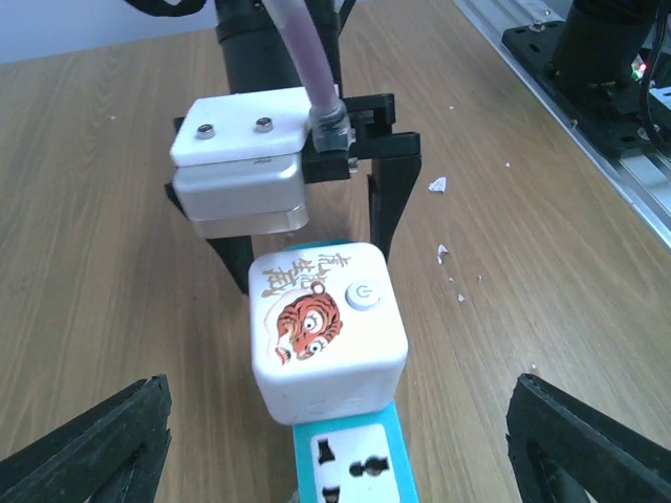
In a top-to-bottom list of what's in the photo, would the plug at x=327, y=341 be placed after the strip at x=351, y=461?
no
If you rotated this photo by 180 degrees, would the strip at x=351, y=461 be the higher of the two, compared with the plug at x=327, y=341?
yes
